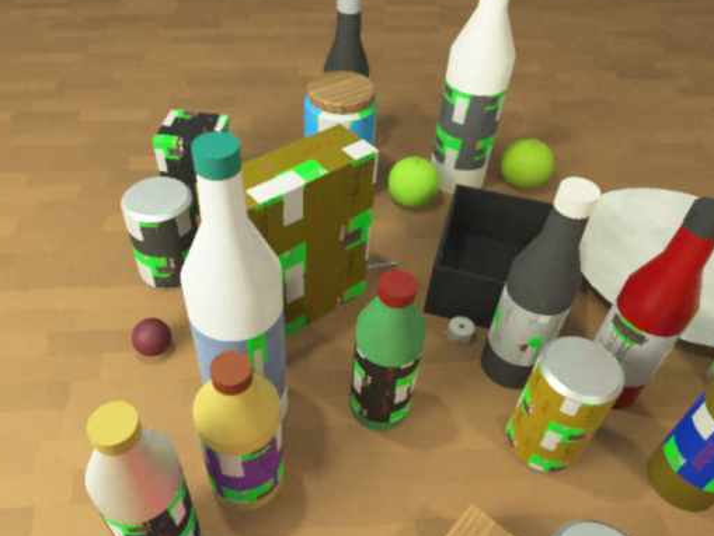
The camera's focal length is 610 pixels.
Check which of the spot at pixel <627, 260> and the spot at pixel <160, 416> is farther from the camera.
the spot at pixel <627, 260>
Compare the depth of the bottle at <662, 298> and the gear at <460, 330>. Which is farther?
the gear
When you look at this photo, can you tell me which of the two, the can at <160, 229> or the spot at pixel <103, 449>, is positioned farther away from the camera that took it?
the can at <160, 229>
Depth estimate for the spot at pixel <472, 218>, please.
approximately 30.2 inches
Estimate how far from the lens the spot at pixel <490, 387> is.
approximately 24.6 inches
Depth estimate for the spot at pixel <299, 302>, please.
approximately 24.8 inches
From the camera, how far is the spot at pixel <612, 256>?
approximately 30.3 inches
